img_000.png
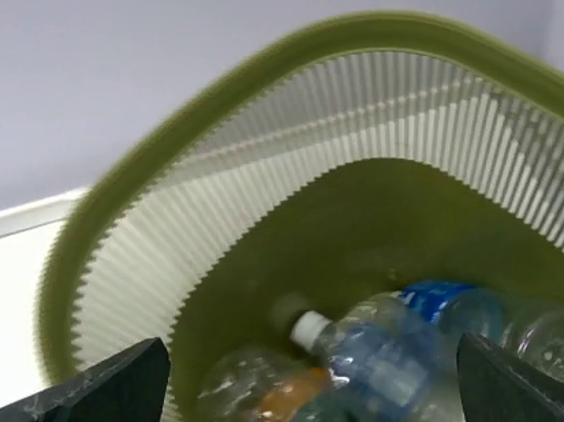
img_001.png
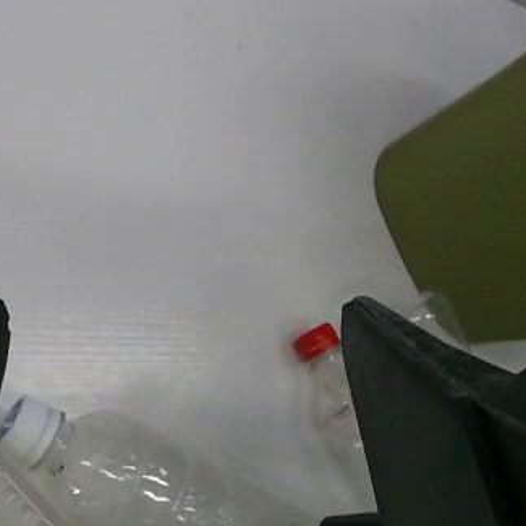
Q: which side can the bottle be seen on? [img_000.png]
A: right
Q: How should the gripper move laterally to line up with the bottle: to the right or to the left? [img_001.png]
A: left
